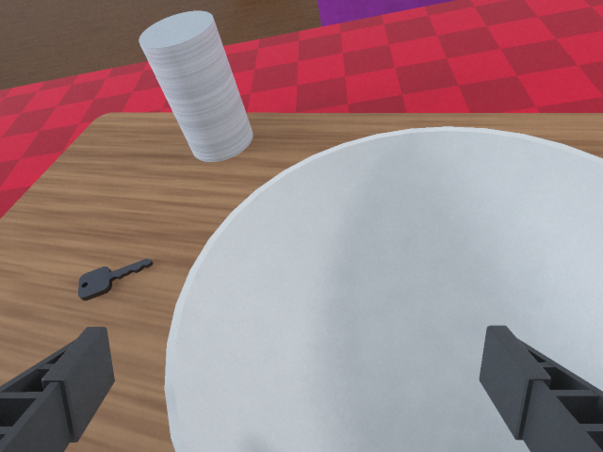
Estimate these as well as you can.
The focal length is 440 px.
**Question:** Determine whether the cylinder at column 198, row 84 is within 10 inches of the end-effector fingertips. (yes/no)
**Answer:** Yes

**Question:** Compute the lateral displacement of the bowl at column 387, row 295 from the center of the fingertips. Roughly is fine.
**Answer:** 4 centimeters right

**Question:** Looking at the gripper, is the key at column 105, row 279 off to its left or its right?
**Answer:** Left

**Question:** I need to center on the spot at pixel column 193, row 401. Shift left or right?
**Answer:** Left

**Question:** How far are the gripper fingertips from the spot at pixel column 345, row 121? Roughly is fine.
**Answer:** 23 centimeters

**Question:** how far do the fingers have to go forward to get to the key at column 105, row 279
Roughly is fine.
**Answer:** 13 centimeters

